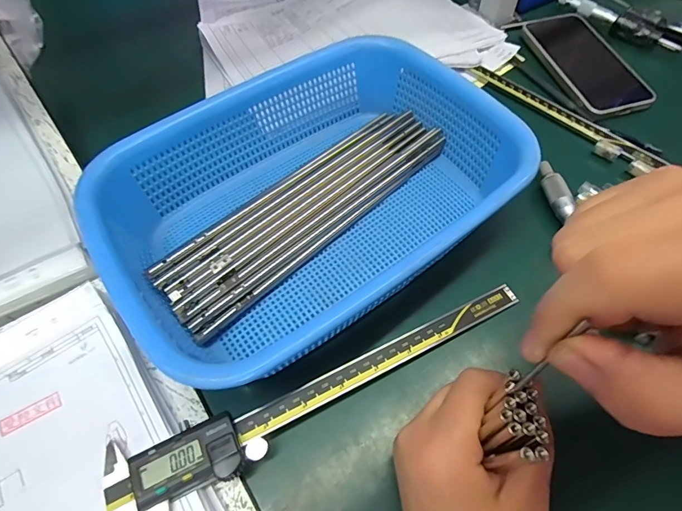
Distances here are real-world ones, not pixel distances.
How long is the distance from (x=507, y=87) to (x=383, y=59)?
14.7cm

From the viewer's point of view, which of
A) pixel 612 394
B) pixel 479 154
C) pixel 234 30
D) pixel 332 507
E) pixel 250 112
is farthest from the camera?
pixel 234 30

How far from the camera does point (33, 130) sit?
0.37 metres

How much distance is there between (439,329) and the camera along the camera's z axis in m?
0.28

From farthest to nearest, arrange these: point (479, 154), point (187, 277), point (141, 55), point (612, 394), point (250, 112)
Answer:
1. point (141, 55)
2. point (250, 112)
3. point (479, 154)
4. point (187, 277)
5. point (612, 394)

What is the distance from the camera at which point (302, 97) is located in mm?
374

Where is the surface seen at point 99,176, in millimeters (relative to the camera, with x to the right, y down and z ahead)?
(-164, -54, 281)

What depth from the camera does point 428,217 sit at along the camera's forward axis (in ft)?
1.15

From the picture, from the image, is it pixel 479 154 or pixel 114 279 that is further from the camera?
pixel 479 154

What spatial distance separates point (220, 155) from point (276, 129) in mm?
60

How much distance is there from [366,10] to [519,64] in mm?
184

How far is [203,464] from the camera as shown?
0.756 ft

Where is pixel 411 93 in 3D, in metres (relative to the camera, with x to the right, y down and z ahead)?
(0.063, -0.146, 0.361)

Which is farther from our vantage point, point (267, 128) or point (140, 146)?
point (267, 128)

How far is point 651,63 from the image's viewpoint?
17.43 inches

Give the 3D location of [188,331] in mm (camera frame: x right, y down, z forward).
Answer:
(-102, 51, 276)

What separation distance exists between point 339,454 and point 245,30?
0.45 m

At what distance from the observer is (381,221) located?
350 mm

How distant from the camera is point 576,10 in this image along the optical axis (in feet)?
1.50

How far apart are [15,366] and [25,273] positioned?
0.07 meters

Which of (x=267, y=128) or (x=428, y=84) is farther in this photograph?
(x=267, y=128)

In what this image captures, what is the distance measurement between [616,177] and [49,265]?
47.1cm

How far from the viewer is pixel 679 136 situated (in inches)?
18.23
